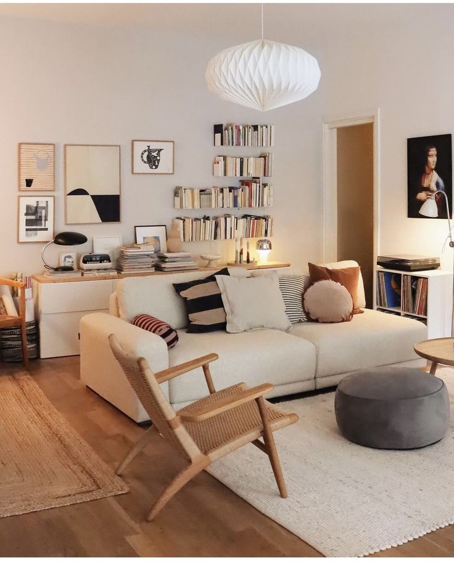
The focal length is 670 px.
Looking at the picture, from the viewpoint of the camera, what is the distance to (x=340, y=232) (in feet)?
25.0

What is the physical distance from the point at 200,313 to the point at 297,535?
2103 millimetres

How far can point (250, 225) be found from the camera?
688cm

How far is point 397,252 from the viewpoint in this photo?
6289 millimetres

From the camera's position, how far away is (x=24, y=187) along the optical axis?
19.2 feet

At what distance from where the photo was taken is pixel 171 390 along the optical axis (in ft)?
12.9

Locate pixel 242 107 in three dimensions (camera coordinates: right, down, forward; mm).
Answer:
(154, -1774, 6855)

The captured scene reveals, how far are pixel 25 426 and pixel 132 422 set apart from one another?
0.66 meters

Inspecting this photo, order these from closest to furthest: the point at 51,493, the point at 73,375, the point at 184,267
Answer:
1. the point at 51,493
2. the point at 73,375
3. the point at 184,267

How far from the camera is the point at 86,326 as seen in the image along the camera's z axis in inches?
178

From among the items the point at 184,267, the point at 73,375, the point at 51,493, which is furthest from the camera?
the point at 184,267

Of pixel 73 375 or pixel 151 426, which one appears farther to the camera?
pixel 73 375

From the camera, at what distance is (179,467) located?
3426mm

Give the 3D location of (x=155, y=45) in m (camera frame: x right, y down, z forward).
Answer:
(-0.67, -2.22, 6.30)

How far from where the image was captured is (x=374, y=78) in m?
6.40

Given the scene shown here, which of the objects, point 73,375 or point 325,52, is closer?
point 73,375

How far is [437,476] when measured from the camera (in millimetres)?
3236

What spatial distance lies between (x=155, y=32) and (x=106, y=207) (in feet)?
5.57

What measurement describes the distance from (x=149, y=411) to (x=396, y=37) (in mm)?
4548

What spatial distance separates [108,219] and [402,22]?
10.4 feet

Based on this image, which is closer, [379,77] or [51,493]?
[51,493]

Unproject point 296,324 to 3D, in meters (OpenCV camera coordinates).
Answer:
(0.51, 0.32, 4.93)

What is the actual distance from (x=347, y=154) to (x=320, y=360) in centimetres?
371
